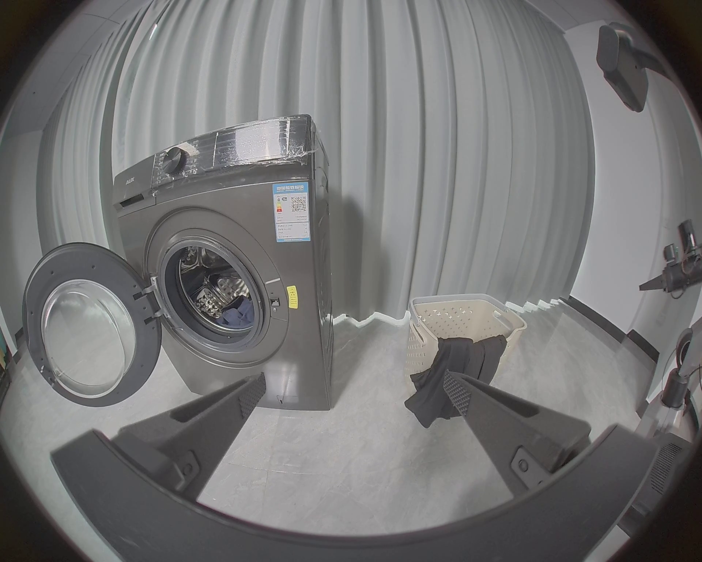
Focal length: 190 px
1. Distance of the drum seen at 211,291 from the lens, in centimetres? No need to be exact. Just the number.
70
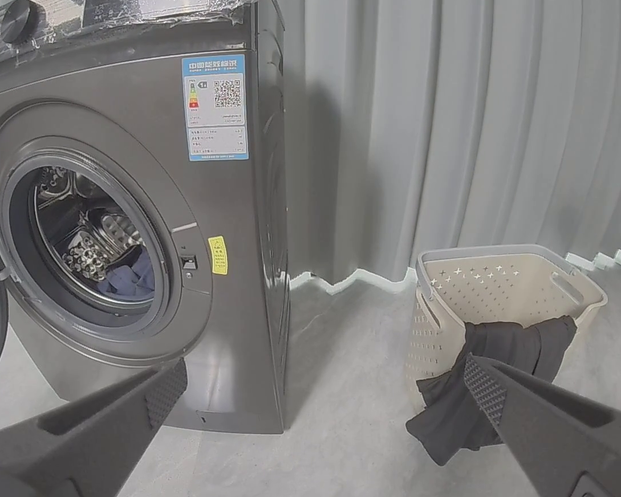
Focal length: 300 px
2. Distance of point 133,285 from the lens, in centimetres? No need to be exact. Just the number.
55
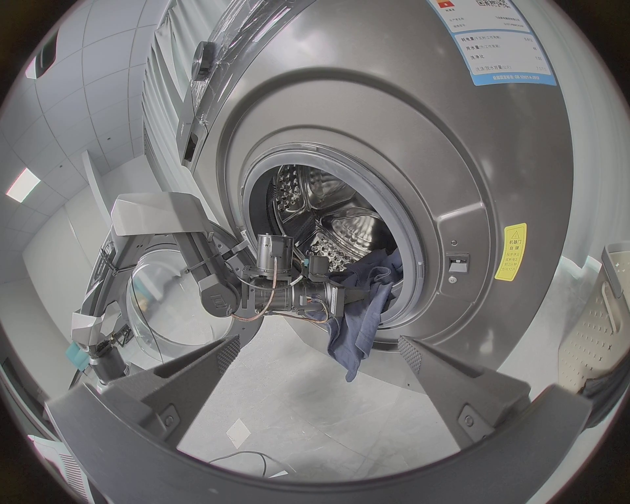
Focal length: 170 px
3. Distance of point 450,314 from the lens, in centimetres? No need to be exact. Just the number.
16
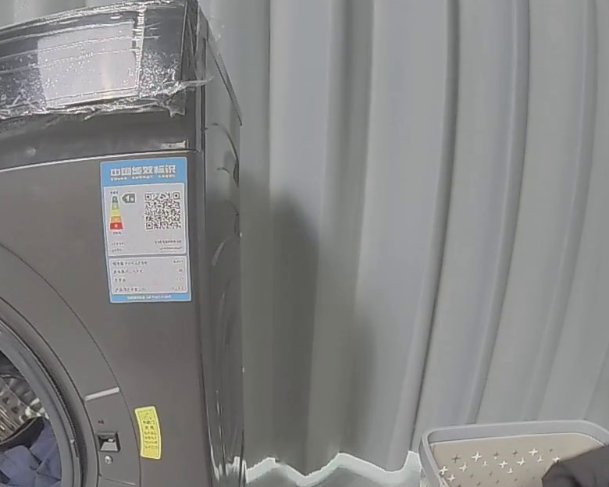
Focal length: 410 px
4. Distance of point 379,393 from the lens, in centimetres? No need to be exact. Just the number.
96
